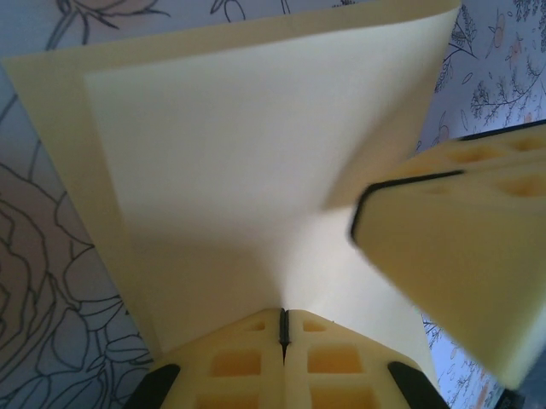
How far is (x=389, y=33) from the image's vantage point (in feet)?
0.331

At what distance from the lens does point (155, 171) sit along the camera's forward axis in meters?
0.062

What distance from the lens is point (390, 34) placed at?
0.101 meters

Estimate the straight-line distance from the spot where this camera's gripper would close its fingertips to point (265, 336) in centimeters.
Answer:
2.1

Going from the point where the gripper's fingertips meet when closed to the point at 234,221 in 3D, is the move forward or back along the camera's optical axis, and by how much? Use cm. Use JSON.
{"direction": "back", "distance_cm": 1.7}

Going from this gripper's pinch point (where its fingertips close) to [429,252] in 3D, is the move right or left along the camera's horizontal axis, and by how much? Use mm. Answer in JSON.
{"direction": "right", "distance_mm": 27}

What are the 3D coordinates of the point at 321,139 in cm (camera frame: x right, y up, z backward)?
(1.2, 1.8, -8.9)

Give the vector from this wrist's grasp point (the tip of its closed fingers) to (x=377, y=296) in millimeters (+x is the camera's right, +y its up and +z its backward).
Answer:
(37, -1, -34)

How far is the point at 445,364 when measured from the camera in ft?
0.686

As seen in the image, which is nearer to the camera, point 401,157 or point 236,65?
point 236,65

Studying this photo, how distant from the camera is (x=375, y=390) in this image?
0.185ft

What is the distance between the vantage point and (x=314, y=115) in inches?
3.37

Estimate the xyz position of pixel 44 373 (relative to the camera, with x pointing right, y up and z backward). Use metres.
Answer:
(-0.040, -0.029, -0.057)

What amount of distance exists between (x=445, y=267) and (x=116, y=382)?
0.068 m

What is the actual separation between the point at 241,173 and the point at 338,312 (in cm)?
6.4

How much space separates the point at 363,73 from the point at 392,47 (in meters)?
0.018

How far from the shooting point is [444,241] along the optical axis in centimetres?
6.0

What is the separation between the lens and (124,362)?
6.7cm

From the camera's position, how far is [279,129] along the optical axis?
7.9cm

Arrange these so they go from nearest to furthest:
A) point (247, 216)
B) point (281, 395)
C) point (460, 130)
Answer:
point (281, 395)
point (247, 216)
point (460, 130)

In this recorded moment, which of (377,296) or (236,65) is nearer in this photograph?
(236,65)

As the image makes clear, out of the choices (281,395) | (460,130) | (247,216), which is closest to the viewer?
(281,395)

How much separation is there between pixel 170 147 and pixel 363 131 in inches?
2.41

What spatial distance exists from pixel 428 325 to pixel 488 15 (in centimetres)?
15.3

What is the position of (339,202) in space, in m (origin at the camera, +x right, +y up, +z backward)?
(0.019, 0.001, -0.100)

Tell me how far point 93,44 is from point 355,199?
0.079 meters

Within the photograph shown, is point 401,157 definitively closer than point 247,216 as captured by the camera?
No
